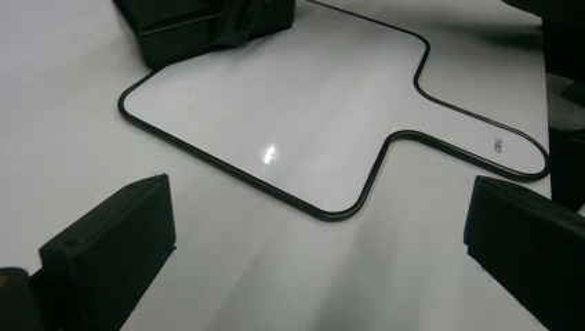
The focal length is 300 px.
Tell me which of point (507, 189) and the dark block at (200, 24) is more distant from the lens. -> the dark block at (200, 24)
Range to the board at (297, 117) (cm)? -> That's 19.3 cm.
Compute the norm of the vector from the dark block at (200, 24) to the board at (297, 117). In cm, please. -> Just about 9.7 cm.
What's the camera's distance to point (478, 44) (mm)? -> 269 mm.
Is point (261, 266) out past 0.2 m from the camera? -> No
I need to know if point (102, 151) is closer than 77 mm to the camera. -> No
